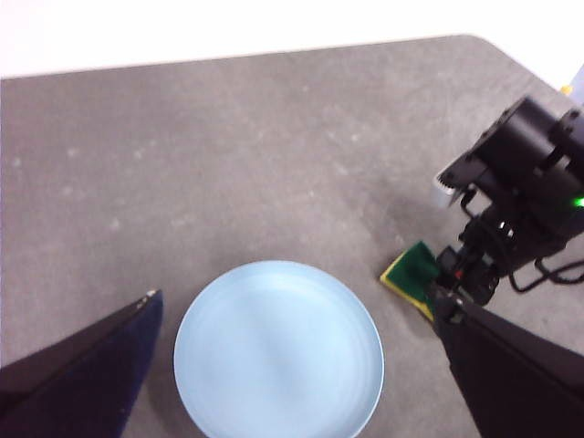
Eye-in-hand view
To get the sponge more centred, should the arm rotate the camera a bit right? yes
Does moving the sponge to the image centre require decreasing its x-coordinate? yes
